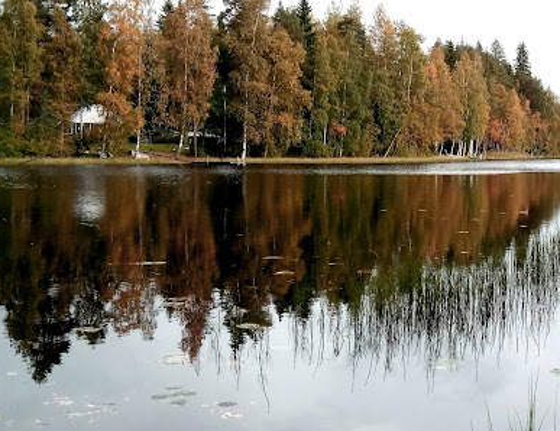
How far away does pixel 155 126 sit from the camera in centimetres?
7633

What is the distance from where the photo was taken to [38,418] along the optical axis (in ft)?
24.0

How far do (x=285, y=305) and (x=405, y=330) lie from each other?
2295 mm

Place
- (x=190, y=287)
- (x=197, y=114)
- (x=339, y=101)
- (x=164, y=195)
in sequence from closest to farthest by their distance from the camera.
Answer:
1. (x=190, y=287)
2. (x=164, y=195)
3. (x=197, y=114)
4. (x=339, y=101)

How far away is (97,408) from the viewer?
762 centimetres

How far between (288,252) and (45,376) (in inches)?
370

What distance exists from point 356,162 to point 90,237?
55108mm

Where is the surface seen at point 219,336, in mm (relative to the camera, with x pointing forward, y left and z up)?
(10238, 817, -1629)

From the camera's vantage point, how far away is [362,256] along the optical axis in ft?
55.1

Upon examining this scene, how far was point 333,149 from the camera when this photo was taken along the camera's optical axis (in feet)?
261

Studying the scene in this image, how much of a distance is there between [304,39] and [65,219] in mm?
58388

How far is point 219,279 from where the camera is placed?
14.1 m

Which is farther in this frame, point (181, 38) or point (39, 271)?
point (181, 38)

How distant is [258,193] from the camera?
3402cm

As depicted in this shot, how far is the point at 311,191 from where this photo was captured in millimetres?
34922

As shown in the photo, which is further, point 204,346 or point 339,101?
point 339,101

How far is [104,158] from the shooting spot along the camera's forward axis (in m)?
62.8

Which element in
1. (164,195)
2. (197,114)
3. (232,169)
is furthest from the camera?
(197,114)

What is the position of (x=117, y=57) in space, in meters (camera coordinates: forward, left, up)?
(62.84, 13.59, 13.31)

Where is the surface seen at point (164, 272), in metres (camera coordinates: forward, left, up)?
(14.91, 2.28, -1.12)

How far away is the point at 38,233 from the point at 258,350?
1218 centimetres

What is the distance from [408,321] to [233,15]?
2588 inches
